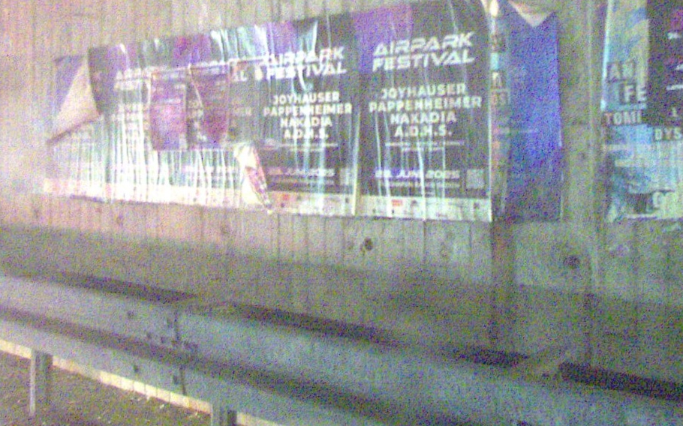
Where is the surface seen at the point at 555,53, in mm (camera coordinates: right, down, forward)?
(766, -558, 2703)

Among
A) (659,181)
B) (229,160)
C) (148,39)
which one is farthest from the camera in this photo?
(148,39)

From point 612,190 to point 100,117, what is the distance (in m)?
2.80

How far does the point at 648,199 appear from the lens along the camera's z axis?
249 cm

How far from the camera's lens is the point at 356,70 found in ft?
10.2

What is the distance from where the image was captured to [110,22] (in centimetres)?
402

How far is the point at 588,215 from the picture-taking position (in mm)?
2648

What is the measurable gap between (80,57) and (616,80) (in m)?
2.99

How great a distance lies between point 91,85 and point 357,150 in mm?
1830

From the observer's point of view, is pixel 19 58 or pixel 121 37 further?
pixel 19 58

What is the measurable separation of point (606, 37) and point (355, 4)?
1.02 meters

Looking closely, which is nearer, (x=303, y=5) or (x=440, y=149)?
(x=440, y=149)

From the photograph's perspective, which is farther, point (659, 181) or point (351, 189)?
point (351, 189)

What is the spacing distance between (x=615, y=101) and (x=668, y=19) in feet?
0.97

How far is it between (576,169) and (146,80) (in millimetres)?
2263

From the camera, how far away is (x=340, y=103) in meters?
3.14

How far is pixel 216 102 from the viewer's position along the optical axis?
142 inches

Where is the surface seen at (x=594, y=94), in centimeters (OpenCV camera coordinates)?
(86, -40, 261)

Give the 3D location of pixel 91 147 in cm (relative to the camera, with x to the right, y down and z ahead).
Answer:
(-141, -36, 413)

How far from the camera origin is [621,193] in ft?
8.33

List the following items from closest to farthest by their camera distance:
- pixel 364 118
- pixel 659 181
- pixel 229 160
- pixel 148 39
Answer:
pixel 659 181
pixel 364 118
pixel 229 160
pixel 148 39

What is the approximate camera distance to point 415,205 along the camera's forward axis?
2.97 m

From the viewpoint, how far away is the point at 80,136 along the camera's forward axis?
4238 millimetres
